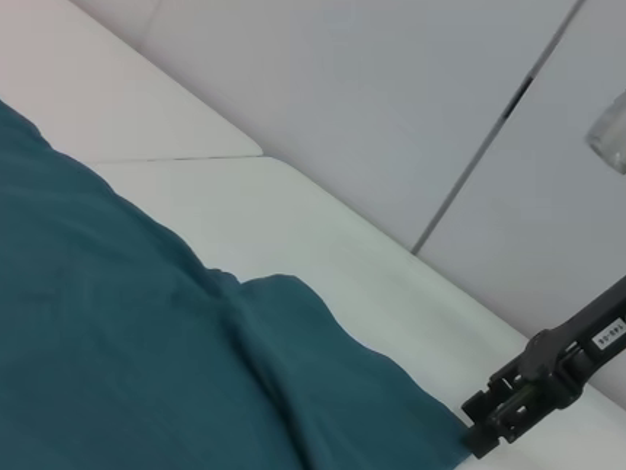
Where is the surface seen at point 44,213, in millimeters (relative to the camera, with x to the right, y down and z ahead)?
(-160, -13, 534)

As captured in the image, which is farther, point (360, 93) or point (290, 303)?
point (360, 93)

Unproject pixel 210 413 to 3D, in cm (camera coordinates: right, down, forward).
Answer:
(-5.1, 8.9, 43.9)

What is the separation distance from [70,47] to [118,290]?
41.6 centimetres

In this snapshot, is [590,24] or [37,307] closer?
[37,307]

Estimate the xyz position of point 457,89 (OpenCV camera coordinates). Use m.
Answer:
(0.132, -0.133, 0.817)

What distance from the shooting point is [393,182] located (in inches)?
33.60

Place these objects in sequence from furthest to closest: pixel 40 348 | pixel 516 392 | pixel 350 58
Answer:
pixel 350 58 → pixel 516 392 → pixel 40 348

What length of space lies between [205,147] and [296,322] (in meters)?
0.275

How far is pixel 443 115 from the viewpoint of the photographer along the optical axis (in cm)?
82.5

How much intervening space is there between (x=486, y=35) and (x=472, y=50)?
1.8 cm

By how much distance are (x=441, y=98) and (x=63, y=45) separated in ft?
1.157

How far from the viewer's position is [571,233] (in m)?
0.791

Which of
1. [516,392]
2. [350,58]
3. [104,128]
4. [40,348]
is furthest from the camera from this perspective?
[350,58]

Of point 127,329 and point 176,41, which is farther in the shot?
point 176,41

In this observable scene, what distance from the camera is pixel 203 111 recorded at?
2.938 ft

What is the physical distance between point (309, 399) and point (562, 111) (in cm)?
41.7

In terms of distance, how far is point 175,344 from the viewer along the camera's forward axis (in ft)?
1.573

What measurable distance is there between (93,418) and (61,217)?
0.184 metres

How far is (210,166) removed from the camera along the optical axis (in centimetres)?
76.6

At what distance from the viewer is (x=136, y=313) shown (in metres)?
0.487

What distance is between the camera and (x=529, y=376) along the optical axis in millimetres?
504

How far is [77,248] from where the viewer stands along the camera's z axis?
518mm
